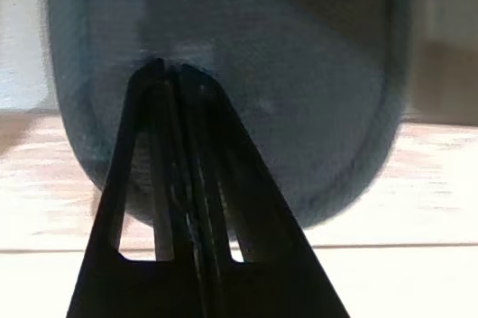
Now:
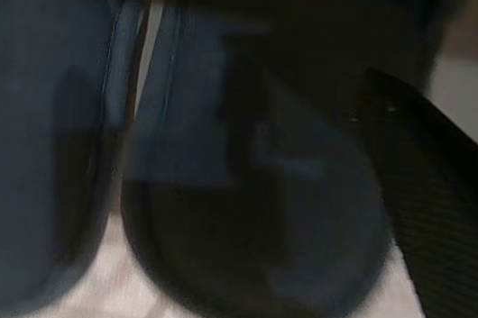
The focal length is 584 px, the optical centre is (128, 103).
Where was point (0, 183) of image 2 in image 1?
out of view
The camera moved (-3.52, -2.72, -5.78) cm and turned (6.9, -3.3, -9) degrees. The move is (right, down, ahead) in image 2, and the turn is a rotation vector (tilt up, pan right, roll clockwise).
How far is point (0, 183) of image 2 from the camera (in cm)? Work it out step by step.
Same point in image 1: out of view, so can't triangulate
Depth by eye ≈ 17.1 cm
